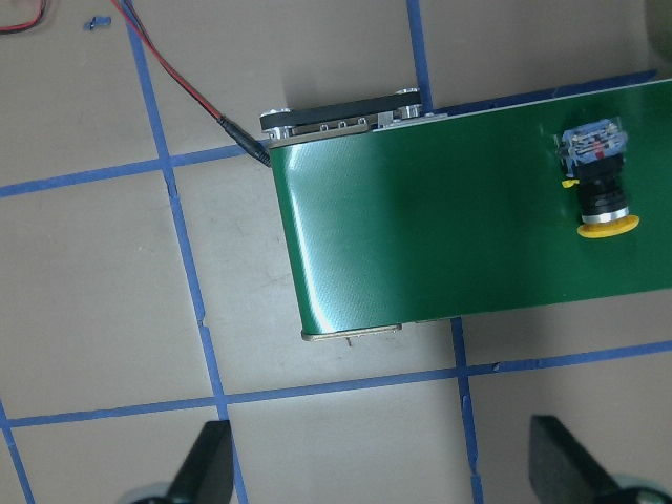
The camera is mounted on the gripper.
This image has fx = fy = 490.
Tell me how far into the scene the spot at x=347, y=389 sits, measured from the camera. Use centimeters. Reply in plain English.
Looking through the camera, the spot at x=347, y=389 is about 47.7 centimeters away.
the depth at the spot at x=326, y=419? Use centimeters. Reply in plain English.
Measured from the camera, the spot at x=326, y=419 is 48.6 centimeters away.
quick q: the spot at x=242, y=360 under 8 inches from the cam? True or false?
False
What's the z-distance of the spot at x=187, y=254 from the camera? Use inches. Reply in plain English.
The spot at x=187, y=254 sits 18.2 inches from the camera.
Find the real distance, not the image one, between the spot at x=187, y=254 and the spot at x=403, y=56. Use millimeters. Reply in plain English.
The estimated distance from the spot at x=403, y=56 to the spot at x=187, y=254 is 264 millimeters.
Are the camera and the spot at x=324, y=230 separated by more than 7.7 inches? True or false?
True
